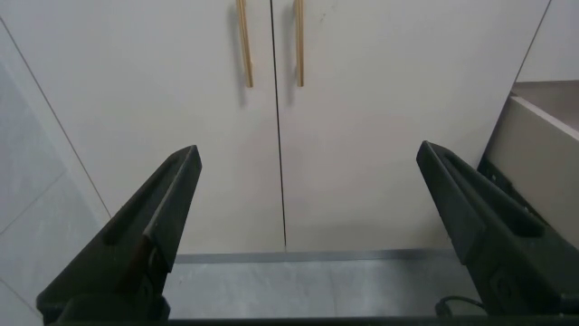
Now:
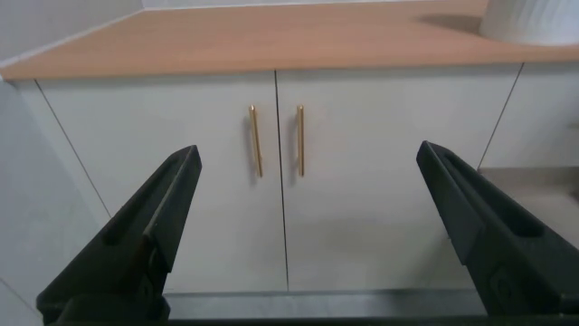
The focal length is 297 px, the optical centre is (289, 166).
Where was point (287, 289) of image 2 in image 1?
[284, 250]
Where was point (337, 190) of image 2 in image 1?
[343, 114]
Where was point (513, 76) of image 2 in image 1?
out of view
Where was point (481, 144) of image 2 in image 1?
[517, 49]
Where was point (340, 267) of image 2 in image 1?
[345, 222]
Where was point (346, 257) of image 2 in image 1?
[351, 208]
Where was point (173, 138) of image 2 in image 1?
[144, 36]
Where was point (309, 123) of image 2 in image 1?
[310, 15]
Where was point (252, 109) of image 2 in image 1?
out of view
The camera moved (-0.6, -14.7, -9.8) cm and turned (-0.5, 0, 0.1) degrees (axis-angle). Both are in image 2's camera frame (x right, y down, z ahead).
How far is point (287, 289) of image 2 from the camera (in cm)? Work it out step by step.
In image 1: (284, 250)
Lens distortion: small
Corrected for the turn = (284, 250) rotated by (0.5, 0, -0.1) degrees = (284, 247)
Parallax in y = 247 - 289 = -42 px
Pixels from centre = 247 - 166 = 81 px
Depth = (focal length * move down - pixels from centre * move ahead) / parallax = (297 * (-14.7) - 81 * (-9.8)) / (-42) = (-4365.9 - (-793.8)) / (-42) = -3572.1 / (-42) = 85.0 cm
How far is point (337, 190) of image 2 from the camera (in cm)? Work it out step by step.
In image 1: (343, 114)
Lens distortion: small
Corrected for the turn = (343, 114) rotated by (0.5, 0, -0.1) degrees = (343, 111)
Parallax in y = 111 - 190 = -79 px
Pixels from centre = 111 - 166 = -55 px
Depth = (focal length * move down - pixels from centre * move ahead) / parallax = (297 * (-14.7) - (-55) * (-9.8)) / (-79) = (-4365.9 - 539) / (-79) = -4904.9 / (-79) = 62.1 cm
